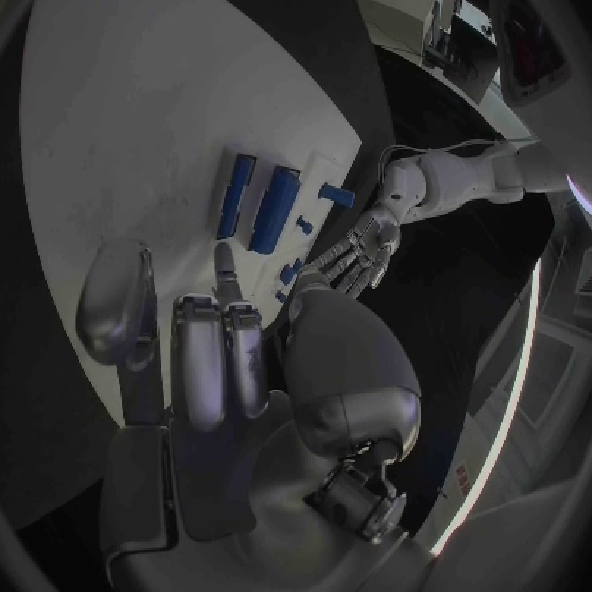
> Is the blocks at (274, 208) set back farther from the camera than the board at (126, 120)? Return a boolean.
true
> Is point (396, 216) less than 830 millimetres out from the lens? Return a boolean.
true
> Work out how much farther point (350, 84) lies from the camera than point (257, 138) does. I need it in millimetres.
58 millimetres
